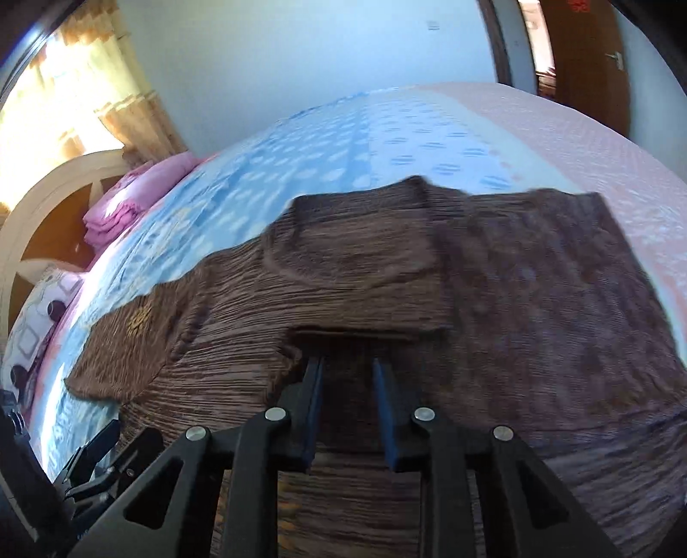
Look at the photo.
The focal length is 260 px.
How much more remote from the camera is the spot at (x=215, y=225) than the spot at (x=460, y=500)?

274 millimetres

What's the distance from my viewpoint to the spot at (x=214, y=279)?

205 millimetres

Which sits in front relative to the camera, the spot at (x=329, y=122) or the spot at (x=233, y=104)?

The spot at (x=329, y=122)

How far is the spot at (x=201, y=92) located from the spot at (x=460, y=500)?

2557 millimetres

